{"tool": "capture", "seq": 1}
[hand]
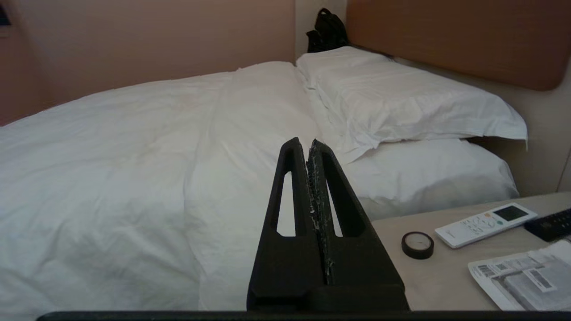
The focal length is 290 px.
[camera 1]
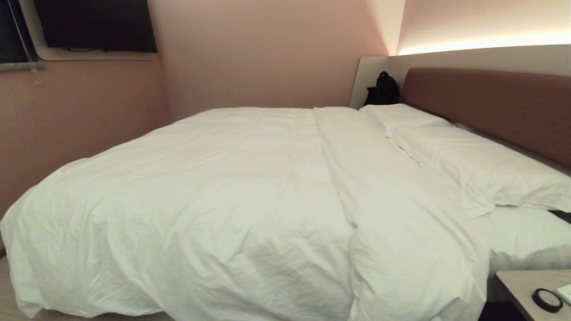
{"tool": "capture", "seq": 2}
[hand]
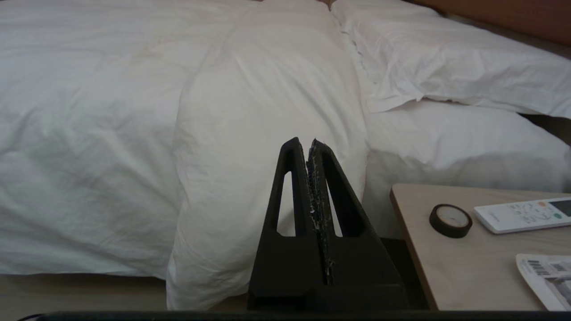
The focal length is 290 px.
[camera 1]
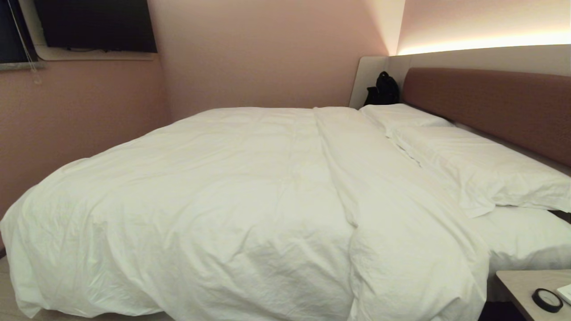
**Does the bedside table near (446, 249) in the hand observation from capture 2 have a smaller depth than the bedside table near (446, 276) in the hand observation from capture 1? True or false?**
True.

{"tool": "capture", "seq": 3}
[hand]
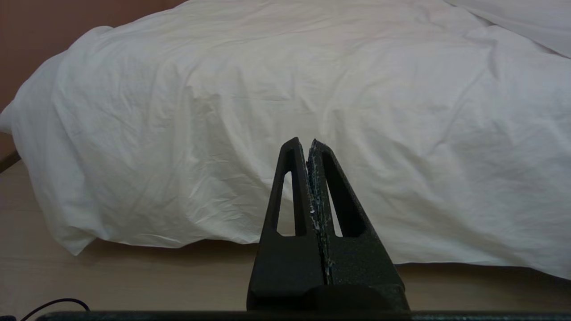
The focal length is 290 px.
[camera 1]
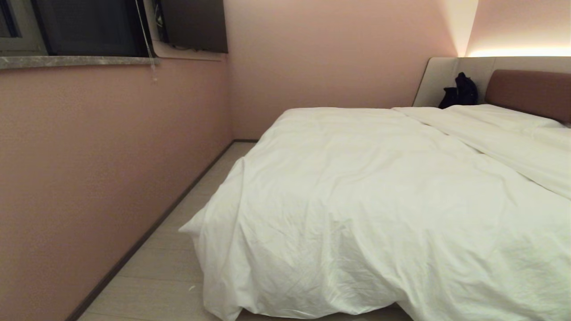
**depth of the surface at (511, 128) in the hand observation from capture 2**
Approx. 56.6 cm.

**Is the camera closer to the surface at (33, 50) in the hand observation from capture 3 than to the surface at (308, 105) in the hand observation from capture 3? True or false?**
False.

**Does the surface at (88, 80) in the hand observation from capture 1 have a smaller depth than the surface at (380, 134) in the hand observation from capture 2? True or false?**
False.

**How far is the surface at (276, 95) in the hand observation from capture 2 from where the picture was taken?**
Approx. 49.1 cm.

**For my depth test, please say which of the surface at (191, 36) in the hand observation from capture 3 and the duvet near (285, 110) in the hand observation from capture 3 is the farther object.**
The surface at (191, 36) in the hand observation from capture 3.

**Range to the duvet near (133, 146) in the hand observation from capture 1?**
Approx. 90.2 cm.

